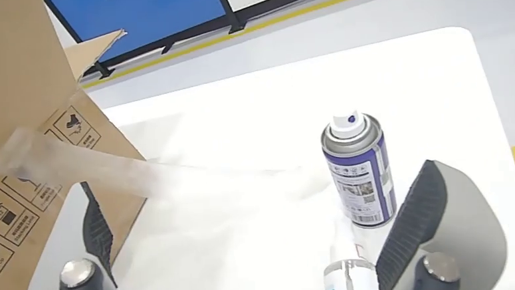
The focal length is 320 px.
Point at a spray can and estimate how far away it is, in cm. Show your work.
Location: (353, 138)
Edge pixels: (332, 175), (388, 163)
Apparent span = √((388 - 332)² + (175 - 163)²) = 57 px
Real span ≈ 4.0 cm
Distance = focal length × real span / apparent span = 320 × 4.0 / 57 = 22.5 cm
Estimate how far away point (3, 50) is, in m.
0.27
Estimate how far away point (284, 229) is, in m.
0.31
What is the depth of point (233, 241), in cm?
32.2
